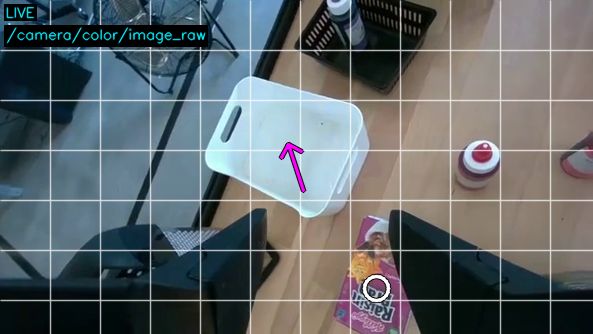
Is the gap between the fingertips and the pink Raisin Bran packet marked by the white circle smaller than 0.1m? No.
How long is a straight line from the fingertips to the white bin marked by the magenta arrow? 0.349m.
